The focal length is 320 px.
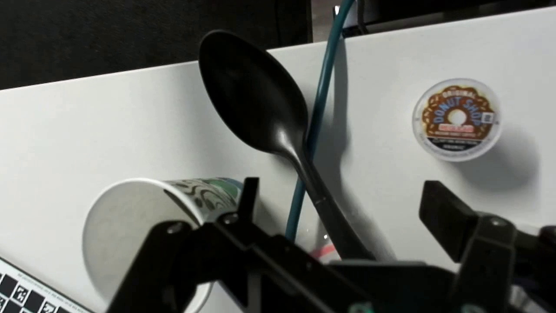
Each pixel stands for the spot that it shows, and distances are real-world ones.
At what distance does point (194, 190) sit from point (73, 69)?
1.531m

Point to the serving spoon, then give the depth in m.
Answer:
(252, 91), 0.238 m

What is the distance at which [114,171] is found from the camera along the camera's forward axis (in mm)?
324

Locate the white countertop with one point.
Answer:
(143, 125)

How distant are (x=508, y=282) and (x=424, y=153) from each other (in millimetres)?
174

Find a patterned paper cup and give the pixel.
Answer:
[143,235]

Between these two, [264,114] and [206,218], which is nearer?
[206,218]

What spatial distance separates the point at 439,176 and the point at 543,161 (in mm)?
66

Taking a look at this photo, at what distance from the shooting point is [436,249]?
0.246 meters

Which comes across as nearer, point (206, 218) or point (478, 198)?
point (206, 218)

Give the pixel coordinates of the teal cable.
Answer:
(323, 87)

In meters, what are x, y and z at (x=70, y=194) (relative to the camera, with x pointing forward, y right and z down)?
(0.341, -0.225, 0.040)

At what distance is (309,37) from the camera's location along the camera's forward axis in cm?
111.0

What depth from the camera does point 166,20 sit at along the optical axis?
1.262 metres

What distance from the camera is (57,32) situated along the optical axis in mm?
1411

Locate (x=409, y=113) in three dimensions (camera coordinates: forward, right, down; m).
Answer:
(0.243, 0.099, -0.034)

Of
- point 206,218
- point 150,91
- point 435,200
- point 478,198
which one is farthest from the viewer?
point 150,91

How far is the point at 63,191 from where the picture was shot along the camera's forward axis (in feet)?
1.126

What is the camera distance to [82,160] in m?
0.334

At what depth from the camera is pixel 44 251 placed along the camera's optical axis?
1.157ft

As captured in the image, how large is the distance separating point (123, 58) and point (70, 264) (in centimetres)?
119.7

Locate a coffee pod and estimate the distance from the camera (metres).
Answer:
(456, 119), 0.193 metres
